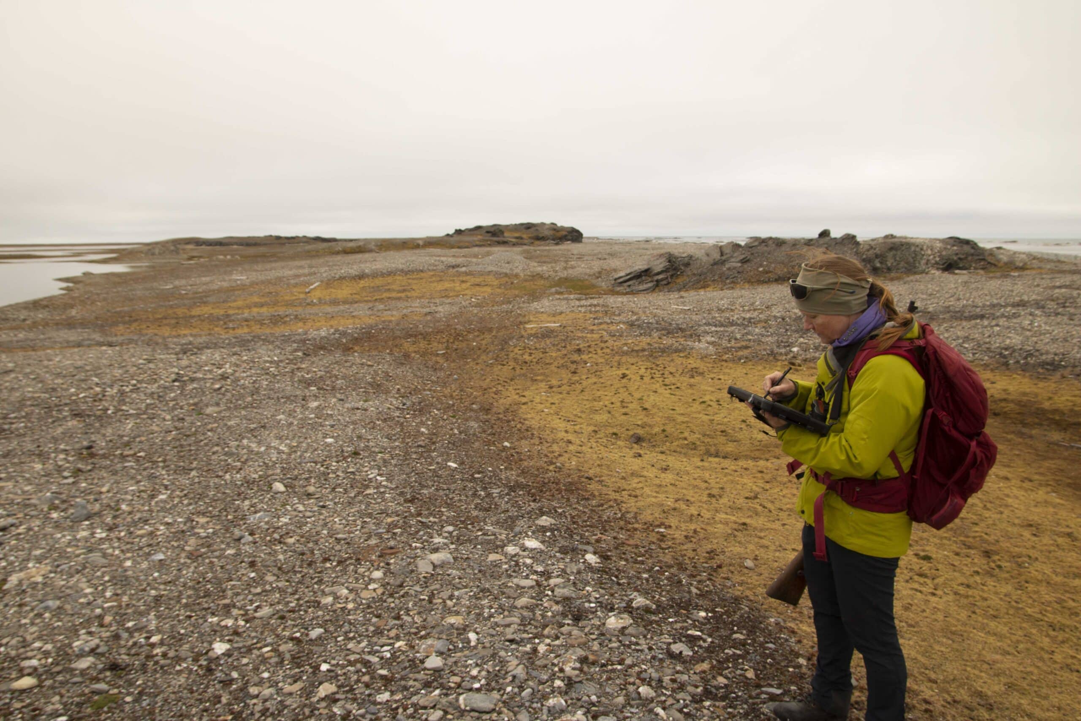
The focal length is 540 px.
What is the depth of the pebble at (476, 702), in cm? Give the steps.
Edge pixels: (459, 699), (495, 705)
Physical size ≈ 28.6 cm
Size in the image = √((495 - 459)² + (705 - 699)²) = 36 px
Depth = focal length × physical size / size in the image = 540 × 28.6 / 36 = 429.0 cm
